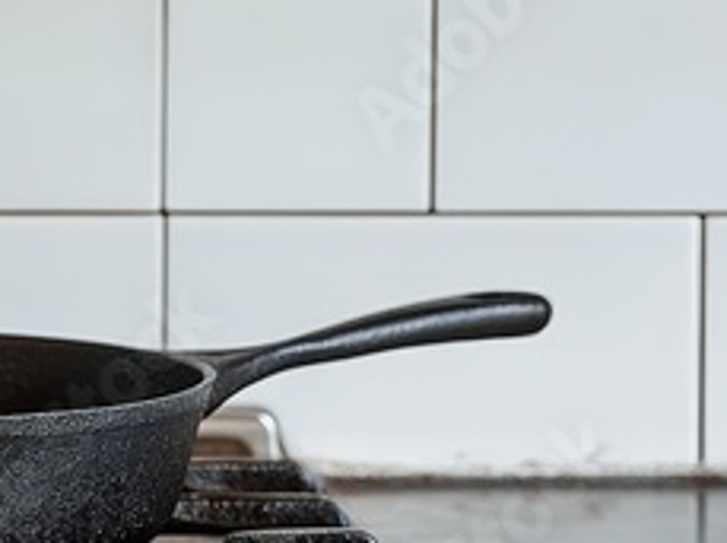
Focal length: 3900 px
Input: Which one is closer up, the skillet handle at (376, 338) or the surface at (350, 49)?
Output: The skillet handle at (376, 338), by the look of it.
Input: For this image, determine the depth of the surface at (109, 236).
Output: I'd say 6.0ft.
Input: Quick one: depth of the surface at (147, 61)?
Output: Looks like 6.0ft.
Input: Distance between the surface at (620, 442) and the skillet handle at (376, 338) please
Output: Approximately 1.1ft.
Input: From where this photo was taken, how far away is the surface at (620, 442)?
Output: Looks like 6.1ft.
